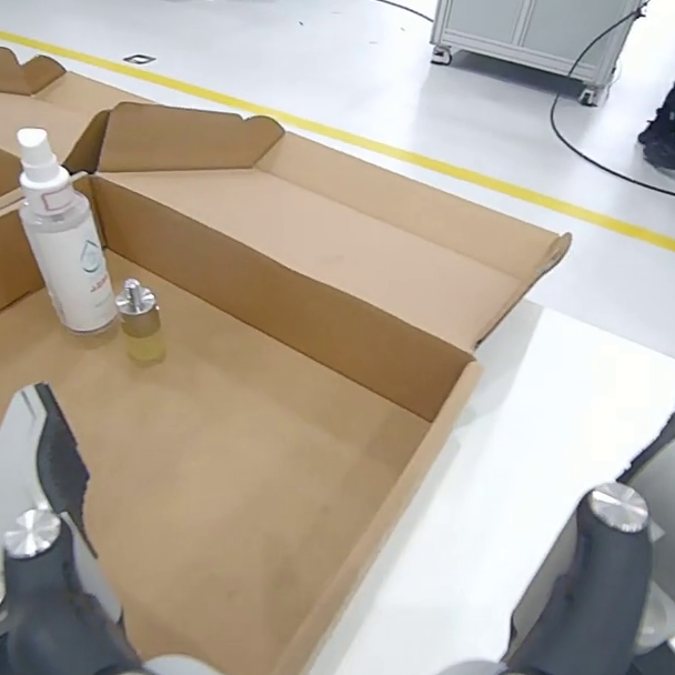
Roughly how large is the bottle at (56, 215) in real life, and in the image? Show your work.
Real size: about 14.0 cm
Opposite edges: (28, 129), (95, 331)
Size in pixels = sqrt((95 - 28)^2 + (331 - 129)^2) = 213 px
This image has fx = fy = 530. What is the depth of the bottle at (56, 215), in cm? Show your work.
Distance = focal length * real size / size in pixels = 530 * 14.0 / 213 = 34.8 cm
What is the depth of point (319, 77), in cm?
241.7
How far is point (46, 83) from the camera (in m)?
0.667
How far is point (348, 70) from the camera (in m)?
2.517
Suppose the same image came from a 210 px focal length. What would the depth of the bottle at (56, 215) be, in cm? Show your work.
Distance = focal length * real size / size in pixels = 210 * 14.0 / 213 = 13.8 cm
